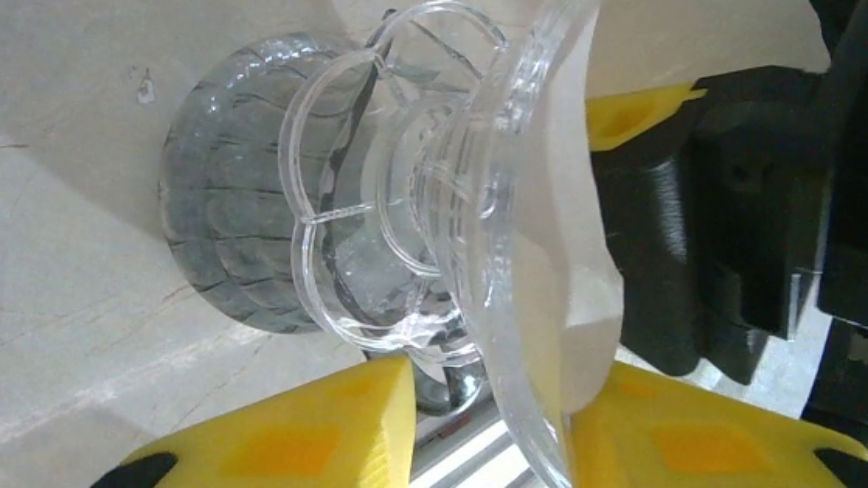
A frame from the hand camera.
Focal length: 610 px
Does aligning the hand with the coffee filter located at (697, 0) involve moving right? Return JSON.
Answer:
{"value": true}
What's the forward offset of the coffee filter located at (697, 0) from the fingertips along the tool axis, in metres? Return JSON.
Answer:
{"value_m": 0.043}
